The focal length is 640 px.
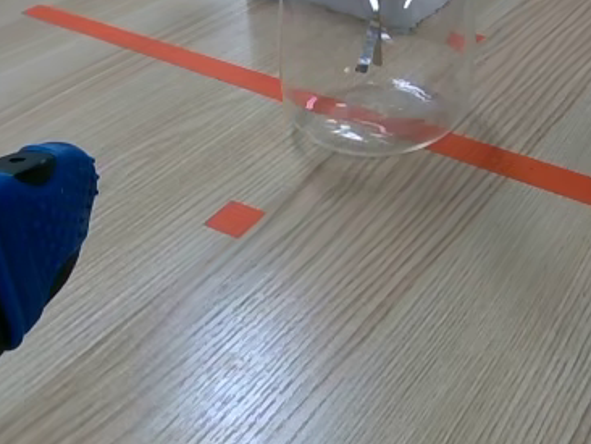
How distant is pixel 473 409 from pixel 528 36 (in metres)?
0.29

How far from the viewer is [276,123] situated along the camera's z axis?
0.37m

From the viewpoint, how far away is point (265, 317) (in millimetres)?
260

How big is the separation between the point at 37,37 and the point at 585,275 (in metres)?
0.43

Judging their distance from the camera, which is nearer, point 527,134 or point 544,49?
point 527,134

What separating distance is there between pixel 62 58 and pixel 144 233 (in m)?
0.22

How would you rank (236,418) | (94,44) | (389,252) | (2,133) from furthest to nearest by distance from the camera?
(94,44) → (2,133) → (389,252) → (236,418)

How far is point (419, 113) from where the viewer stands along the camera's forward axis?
0.29m

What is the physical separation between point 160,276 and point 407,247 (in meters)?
0.11

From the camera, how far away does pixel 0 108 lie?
0.41 metres

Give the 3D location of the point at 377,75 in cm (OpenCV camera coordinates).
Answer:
(3.7, -6.6, 28.2)

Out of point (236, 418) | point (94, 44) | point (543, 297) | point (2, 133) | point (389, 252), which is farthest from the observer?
point (94, 44)

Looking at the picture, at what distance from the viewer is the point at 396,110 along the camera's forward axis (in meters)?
0.29

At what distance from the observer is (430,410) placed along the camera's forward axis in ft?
0.73

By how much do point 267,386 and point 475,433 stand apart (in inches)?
2.90

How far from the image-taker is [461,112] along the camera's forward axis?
12.30 inches

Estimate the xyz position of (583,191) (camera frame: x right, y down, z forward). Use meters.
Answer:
(0.136, -0.015, 0.300)

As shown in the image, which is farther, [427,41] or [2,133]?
[2,133]

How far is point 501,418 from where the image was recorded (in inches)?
8.56

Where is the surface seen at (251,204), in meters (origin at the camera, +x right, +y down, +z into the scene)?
(-0.022, -0.009, 0.315)

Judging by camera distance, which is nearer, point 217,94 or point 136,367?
point 136,367

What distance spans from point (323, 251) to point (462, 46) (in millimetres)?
115

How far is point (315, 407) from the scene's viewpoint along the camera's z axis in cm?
22.7
